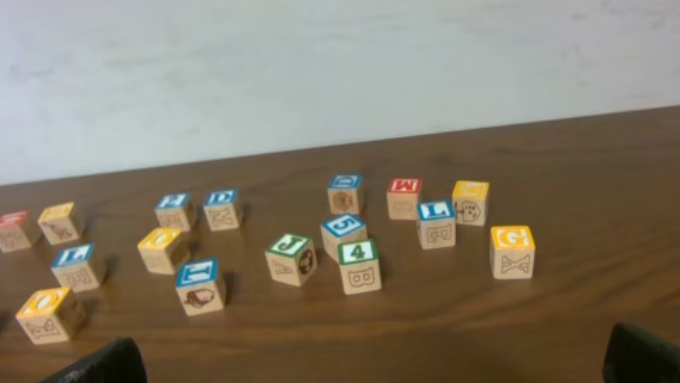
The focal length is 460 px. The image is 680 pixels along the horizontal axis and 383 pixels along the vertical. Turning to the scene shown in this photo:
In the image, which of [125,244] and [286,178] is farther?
[286,178]

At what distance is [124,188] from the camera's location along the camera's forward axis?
0.601m

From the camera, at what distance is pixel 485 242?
1.292 feet

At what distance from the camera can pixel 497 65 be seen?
0.579 m

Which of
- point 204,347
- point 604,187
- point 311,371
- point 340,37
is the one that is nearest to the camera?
point 311,371

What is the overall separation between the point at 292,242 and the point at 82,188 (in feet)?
1.268

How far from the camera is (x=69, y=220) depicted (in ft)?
1.597

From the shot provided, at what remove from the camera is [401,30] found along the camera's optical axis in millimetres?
560

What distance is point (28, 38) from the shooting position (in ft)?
1.857

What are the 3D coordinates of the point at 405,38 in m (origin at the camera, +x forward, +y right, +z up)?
(0.564, 0.082, 0.188)

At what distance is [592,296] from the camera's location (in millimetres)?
319

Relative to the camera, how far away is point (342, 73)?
58.5cm

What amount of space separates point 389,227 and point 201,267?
0.173 metres

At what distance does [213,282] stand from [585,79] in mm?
530

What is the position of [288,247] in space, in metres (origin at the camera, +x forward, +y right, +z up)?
(0.375, -0.042, -0.046)

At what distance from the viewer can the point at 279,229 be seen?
0.461 meters

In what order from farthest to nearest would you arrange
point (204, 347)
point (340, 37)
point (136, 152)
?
point (136, 152) > point (340, 37) > point (204, 347)

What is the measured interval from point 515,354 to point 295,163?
38.1cm

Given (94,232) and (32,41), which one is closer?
(94,232)

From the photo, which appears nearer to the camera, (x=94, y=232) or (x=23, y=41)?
(x=94, y=232)

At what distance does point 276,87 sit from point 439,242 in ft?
1.032

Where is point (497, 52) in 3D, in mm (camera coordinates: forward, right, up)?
(572, 200, 176)

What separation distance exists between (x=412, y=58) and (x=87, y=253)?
1.377ft
